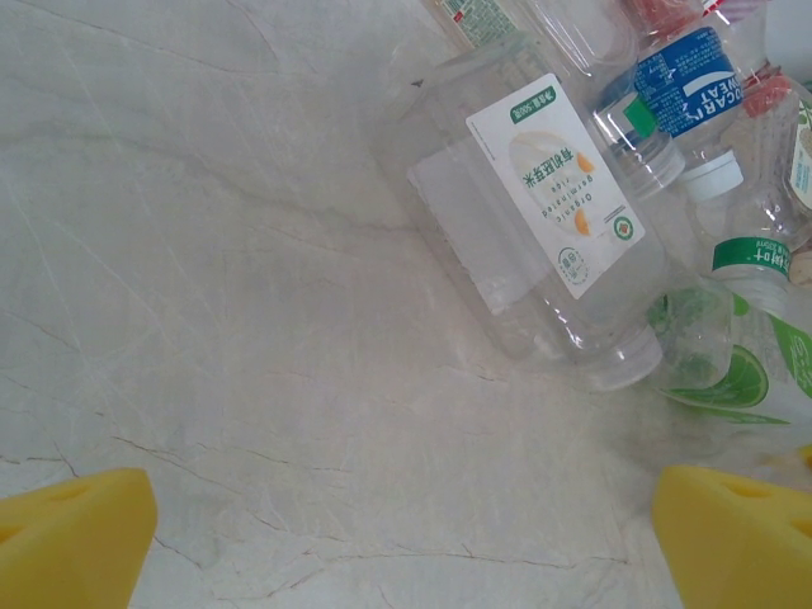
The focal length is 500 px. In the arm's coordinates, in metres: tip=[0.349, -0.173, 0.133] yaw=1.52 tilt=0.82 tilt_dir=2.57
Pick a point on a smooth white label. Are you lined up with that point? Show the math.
Smooth white label: pixel (558, 190)
Going straight down, the gripper lands at: (262, 460)
Error right in the picture ~ 0.106 m
Error up in the picture ~ 0.111 m
Picture right, in the arm's axes = (cos(yaw), sin(yaw)) = (cos(1.52), sin(1.52)) = (0.051, 0.999)
Picture up, in the arm's axes = (-sin(yaw), cos(yaw)) = (-0.999, 0.051)
Move = error right * picture right + error up * picture up = 0.106 * (0.051, 0.999) + 0.111 * (-0.999, 0.051) = (-0.105, 0.112) m
Target = tip + move = (0.349, -0.173) + (-0.105, 0.112) = (0.244, -0.061) m
Length of the move = sqrt((-0.105)**2 + 0.112**2) = 0.154 m
Lined up (within 0.02 m)? 0.154 >= 0.02, so no
